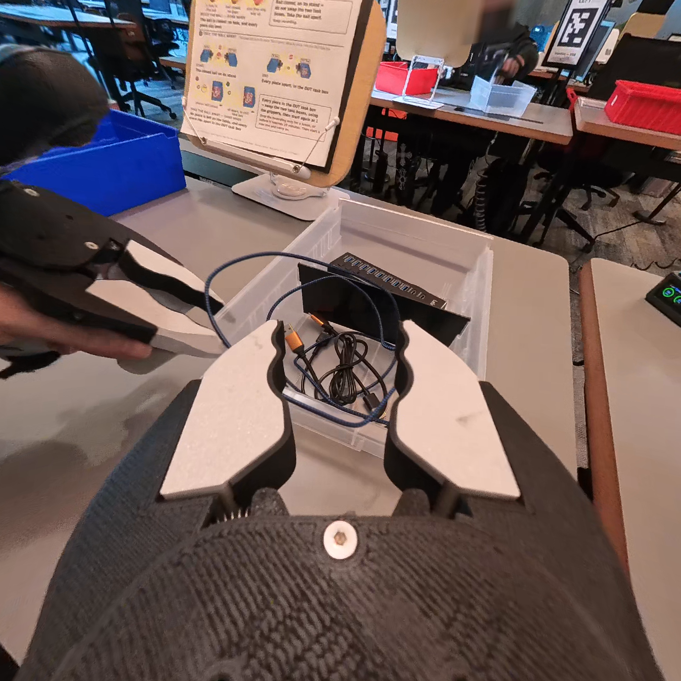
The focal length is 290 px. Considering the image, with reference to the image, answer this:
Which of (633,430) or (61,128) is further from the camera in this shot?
(633,430)

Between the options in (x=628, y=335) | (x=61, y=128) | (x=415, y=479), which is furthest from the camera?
(x=628, y=335)

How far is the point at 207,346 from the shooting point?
20.9 cm

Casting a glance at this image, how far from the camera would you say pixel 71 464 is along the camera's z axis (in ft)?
0.80

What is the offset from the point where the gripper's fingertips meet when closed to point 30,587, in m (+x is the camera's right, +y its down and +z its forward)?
(-0.208, 0.174, 0.047)

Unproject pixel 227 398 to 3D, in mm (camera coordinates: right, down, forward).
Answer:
(-33, 17, 84)

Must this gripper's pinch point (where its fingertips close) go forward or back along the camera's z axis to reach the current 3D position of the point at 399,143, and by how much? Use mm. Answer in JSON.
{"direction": "forward", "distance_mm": 1621}

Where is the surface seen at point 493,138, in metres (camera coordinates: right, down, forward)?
(0.731, -0.963, 1.364)

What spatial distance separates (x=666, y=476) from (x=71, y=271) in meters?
0.50

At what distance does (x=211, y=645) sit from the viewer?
39 mm

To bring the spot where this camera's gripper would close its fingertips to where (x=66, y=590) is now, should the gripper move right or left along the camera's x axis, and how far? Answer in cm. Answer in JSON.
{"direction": "left", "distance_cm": 4.5}

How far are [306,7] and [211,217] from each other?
338 mm

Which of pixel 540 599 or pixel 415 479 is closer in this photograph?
pixel 540 599

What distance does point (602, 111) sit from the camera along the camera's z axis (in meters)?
1.35

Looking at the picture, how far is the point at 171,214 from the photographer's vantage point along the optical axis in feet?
1.74

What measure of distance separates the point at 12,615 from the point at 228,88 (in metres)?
0.66

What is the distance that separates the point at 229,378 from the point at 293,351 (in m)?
0.23

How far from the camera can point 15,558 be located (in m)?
0.20

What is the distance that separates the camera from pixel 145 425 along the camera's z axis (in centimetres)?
27.1

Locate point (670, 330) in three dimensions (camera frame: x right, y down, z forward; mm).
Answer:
(471, -15, 408)

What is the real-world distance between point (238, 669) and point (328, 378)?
28.1 centimetres

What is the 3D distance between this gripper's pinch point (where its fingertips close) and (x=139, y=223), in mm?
540

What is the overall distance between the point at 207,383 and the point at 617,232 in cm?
332.7

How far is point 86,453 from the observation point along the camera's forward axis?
249 mm

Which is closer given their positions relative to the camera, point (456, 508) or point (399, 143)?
point (456, 508)

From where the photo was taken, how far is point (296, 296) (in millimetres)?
360

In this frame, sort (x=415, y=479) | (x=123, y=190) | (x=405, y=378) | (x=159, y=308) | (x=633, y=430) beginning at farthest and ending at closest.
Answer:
(x=123, y=190), (x=633, y=430), (x=159, y=308), (x=405, y=378), (x=415, y=479)
